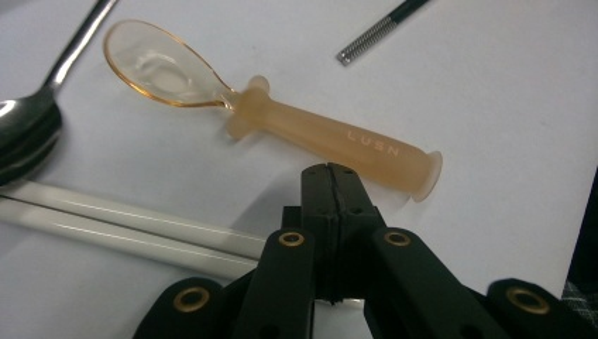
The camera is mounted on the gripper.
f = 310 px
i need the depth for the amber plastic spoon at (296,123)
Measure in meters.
0.12 m

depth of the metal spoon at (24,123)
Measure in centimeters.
10 cm

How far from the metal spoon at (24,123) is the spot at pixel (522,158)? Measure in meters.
0.20 m

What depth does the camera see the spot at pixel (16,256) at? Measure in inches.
4 in

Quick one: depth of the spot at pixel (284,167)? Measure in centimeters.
12 cm

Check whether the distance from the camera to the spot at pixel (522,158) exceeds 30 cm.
no

